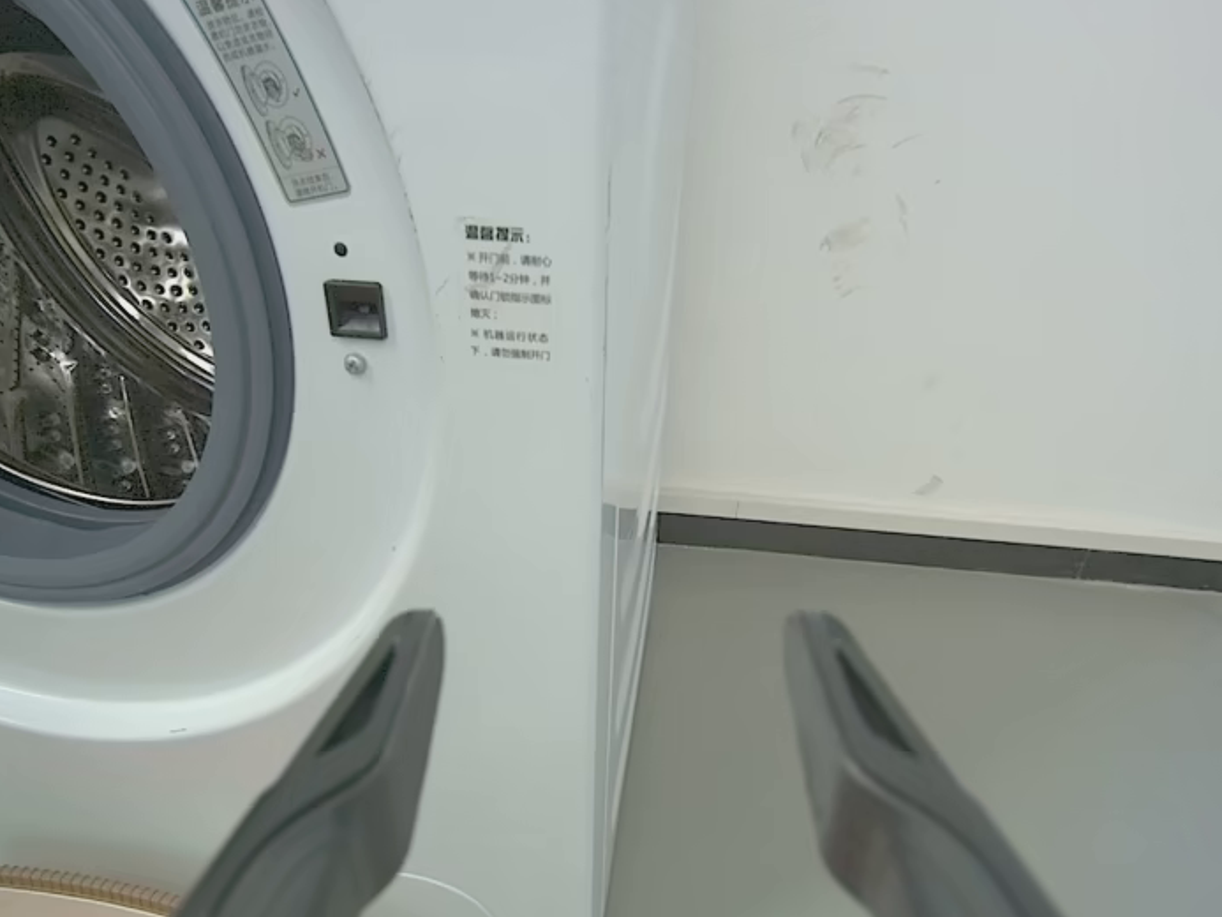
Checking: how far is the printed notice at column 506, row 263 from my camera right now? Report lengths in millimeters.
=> Depth: 301 mm.
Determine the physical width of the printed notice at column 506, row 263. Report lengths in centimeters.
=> I'd put it at 3.2 cm.
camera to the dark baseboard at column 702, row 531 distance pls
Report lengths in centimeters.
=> It's roughly 105.8 cm from the lens.
